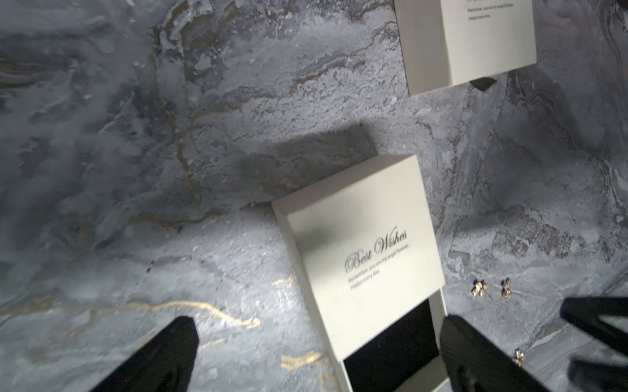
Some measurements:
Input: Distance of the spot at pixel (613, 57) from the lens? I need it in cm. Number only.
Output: 26.1
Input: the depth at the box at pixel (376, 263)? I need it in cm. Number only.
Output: 13.8
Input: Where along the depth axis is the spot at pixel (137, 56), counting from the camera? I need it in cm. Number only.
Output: 12.1
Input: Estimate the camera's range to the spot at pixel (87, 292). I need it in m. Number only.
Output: 0.127
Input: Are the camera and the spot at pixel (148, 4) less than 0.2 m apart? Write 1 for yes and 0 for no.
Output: 1
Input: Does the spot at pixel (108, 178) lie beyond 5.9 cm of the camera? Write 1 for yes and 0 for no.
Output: 1
